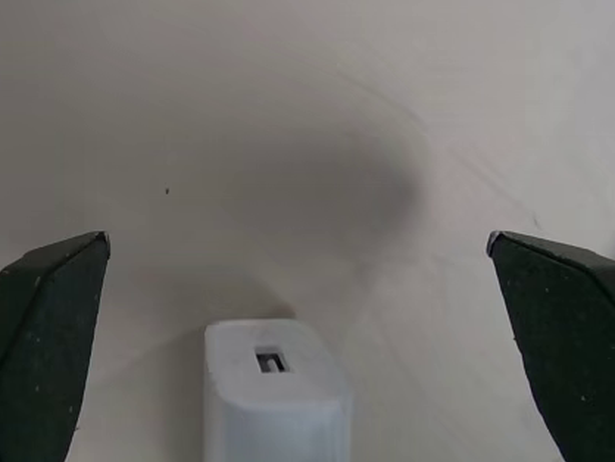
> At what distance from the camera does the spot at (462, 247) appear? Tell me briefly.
Somewhere near 12.8 centimeters.
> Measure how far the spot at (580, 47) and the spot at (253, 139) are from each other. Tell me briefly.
7.2 centimeters
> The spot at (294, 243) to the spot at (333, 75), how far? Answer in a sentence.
It's about 3.5 centimeters.
